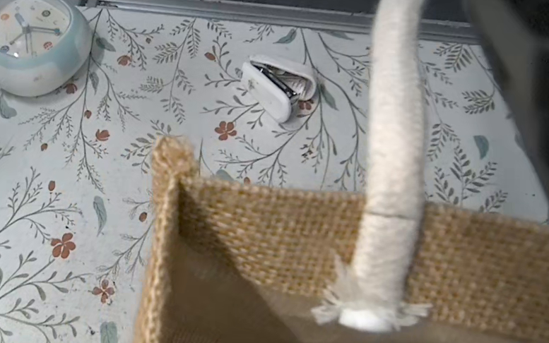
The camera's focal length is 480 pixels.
Prompt: Checking: how far is the spot at (222, 106) from my camera right now?
Response: 43.4 cm

Prompt: Give the depth of the spot at (69, 67) relative to the camera.
Response: 39.2 cm

Prompt: Can you tell if the spot at (71, 34) is more than 20 cm away from the camera?
Response: yes

Prompt: How far off is the spot at (181, 195) from whoever took this picture?
Response: 11.1 cm

Prompt: what depth is the spot at (374, 188) at
Response: 10.8 cm

